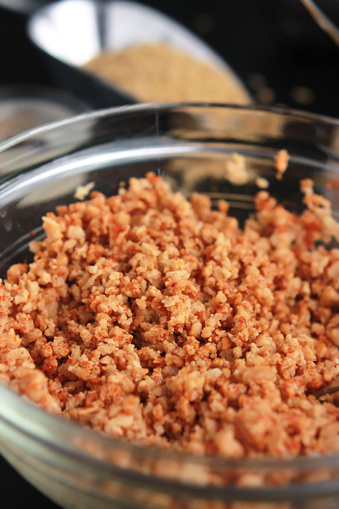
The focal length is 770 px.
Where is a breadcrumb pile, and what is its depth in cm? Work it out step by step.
Location: (166, 76)
Edge pixels: (88, 62), (247, 93)
Apparent size = sqrt((247 - 88)**2 + (93 - 62)**2) = 162 px
Real size ~ 7.5 cm
Distance from the camera = focal length * real size / apparent size = 770 * 7.5 / 162 = 35.6 cm
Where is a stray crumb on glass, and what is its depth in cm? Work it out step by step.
Location: (237, 170)
Edge pixels: (234, 153), (240, 185)
Apparent size = sqrt((240 - 234)**2 + (185 - 153)**2) = 33 px
Real size ~ 1.1 cm
Distance from the camera = focal length * real size / apparent size = 770 * 1.1 / 33 = 25.7 cm
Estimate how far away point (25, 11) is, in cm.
39.7
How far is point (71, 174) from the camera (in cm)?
25.4
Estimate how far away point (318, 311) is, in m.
0.24
